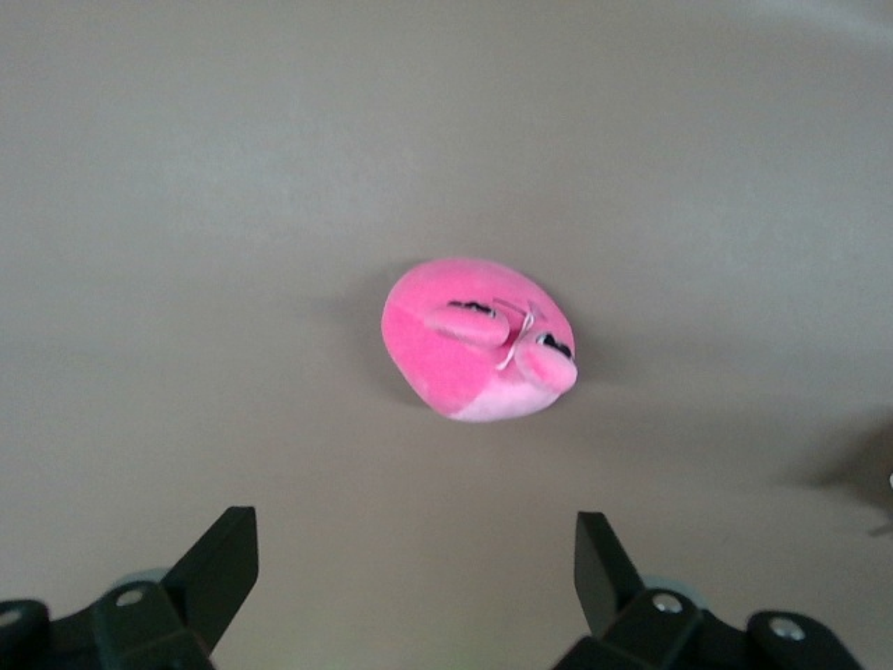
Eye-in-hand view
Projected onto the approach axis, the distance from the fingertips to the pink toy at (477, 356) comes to 27.5 centimeters.
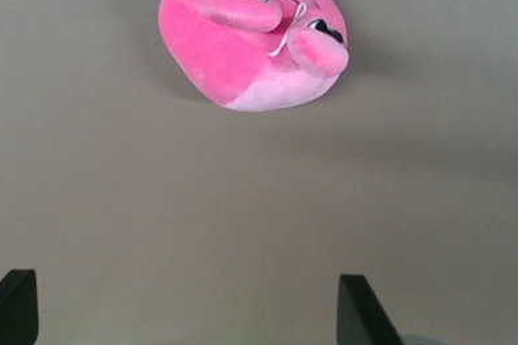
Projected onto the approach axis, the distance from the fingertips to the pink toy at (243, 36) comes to 26.4 centimeters.
